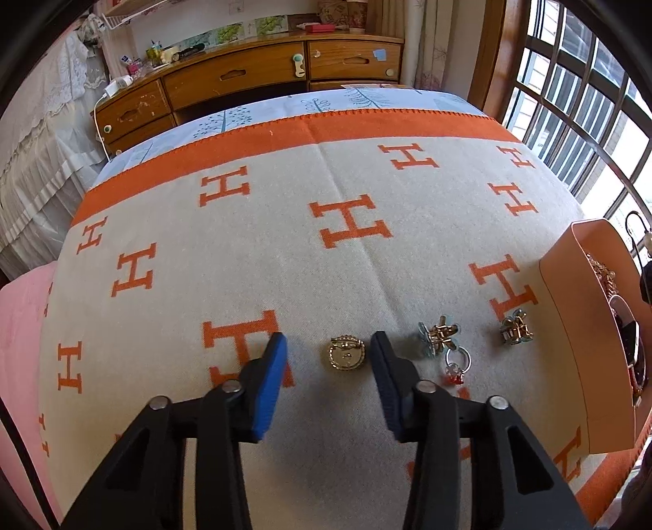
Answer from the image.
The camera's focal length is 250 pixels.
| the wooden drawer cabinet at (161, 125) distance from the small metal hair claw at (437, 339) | 41 in |
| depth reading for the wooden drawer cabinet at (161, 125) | 26 in |
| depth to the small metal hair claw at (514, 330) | 4 in |
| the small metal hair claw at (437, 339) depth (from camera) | 4 in |
